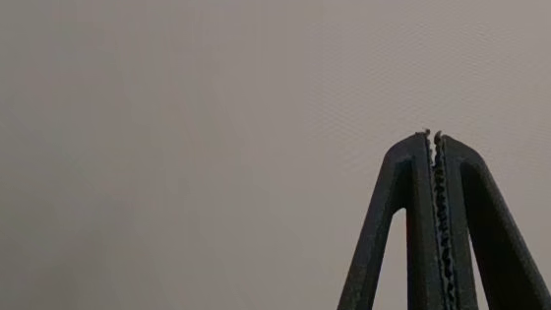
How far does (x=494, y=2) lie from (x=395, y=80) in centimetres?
8.8

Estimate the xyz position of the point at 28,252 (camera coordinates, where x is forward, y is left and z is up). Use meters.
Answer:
(0.602, 0.219, -0.089)

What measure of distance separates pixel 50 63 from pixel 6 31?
33 millimetres

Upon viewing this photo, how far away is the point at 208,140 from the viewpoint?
504 mm

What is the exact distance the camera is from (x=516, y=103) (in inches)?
17.94

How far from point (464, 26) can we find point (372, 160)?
0.13m

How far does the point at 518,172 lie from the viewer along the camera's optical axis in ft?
1.62

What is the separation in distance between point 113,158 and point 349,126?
18.9cm

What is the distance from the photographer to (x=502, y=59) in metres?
0.43

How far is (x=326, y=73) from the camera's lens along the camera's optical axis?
1.501 ft

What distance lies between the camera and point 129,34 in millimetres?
456

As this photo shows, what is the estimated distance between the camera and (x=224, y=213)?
55.1 cm

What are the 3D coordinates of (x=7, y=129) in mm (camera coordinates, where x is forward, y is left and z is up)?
(516, 201, 18)

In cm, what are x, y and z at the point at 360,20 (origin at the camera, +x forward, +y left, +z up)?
(42.9, -5.8, 9.1)

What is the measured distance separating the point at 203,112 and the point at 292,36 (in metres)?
0.09

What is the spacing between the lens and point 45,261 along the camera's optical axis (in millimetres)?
608

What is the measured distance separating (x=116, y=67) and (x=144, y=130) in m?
0.06

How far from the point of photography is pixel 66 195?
554 mm
